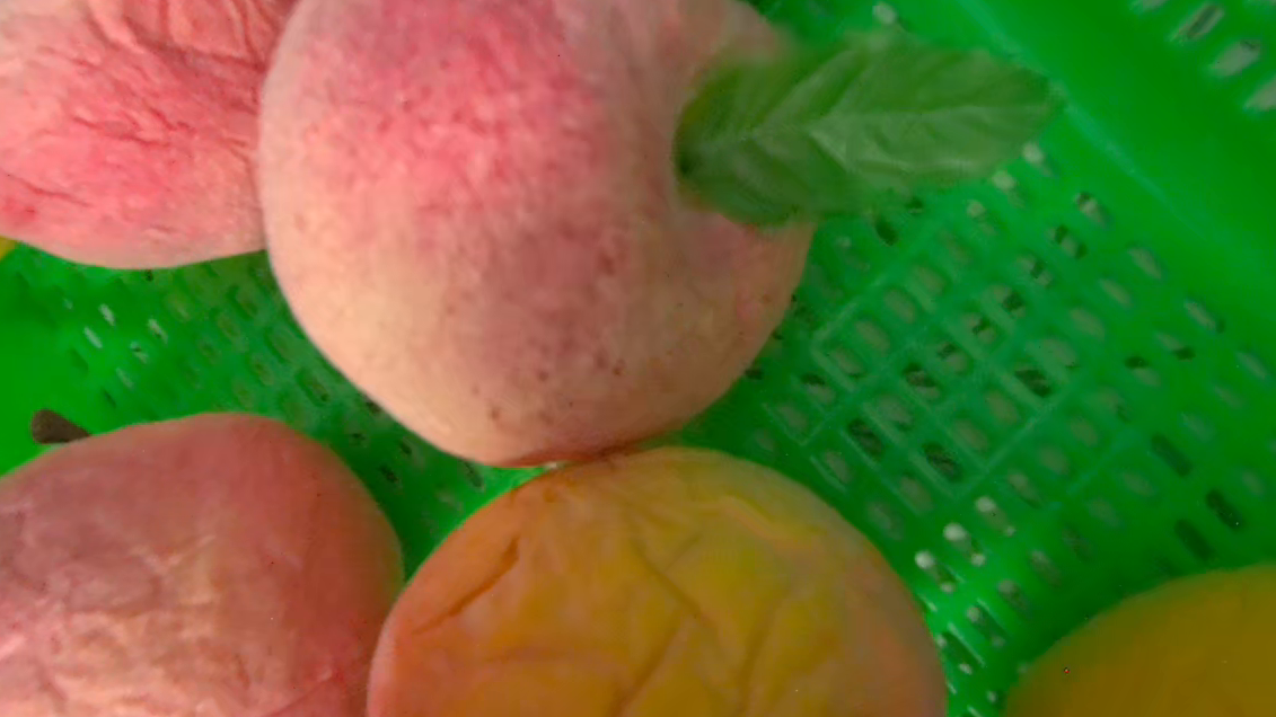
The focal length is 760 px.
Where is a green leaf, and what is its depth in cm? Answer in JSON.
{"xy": [839, 127], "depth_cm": 6.7}
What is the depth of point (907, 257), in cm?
13.3
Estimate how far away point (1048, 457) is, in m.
0.128
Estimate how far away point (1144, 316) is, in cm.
12.6
